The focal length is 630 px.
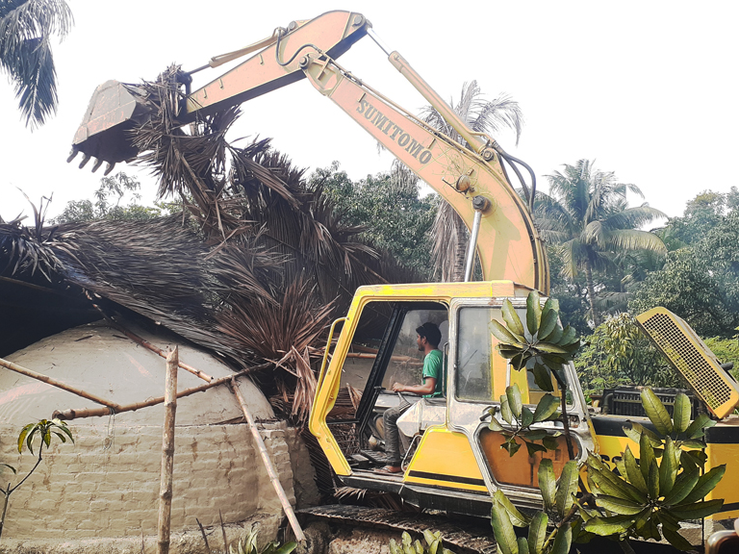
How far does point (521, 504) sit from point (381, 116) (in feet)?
15.1

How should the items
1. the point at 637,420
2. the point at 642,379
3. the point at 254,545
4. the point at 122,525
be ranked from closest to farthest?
the point at 254,545 < the point at 637,420 < the point at 122,525 < the point at 642,379

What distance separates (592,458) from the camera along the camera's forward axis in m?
2.42

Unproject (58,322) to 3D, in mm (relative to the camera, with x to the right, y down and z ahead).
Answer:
(-3743, 548, 7397)

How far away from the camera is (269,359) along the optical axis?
24.1 feet

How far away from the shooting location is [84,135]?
8399mm

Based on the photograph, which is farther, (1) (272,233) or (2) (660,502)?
(1) (272,233)

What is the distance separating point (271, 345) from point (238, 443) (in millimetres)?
1310

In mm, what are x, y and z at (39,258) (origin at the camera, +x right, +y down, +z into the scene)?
(-3385, -194, 6311)

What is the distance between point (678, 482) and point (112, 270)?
6.69 m

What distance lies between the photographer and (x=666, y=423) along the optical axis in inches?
97.9

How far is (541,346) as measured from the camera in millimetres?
2655

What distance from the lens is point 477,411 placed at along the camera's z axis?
459cm

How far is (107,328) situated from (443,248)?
869cm

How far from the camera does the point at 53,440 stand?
5.63m

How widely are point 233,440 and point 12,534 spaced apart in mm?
2086

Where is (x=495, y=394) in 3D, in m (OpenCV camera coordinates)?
(0.90, 0.85, 4.57)

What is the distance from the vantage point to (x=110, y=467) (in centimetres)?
565

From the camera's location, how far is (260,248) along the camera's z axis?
29.7ft

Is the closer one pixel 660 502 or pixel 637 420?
pixel 660 502

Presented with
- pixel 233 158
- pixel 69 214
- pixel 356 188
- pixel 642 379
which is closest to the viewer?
pixel 233 158

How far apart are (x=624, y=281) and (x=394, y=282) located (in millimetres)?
21403

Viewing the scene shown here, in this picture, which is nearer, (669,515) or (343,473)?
(669,515)
